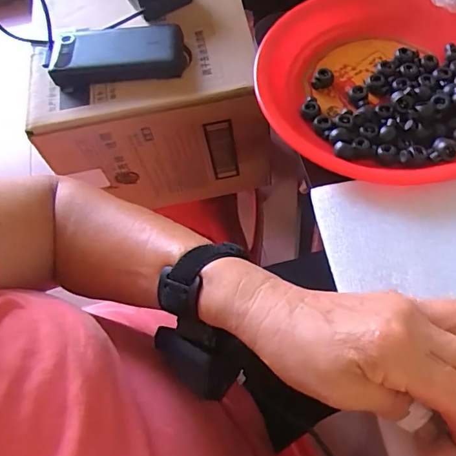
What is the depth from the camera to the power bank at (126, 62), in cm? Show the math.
Opposite edges: (49, 64), (186, 48)
Actual size across the view ≈ 17.1 cm
Size in pixels = √((186 − 49)² + (64 − 48)²) = 138 px
Focal length ≈ 440 px
Distance from the camera = focal length × actual size / size in pixels = 440 × 17.1 / 138 = 54.5 cm
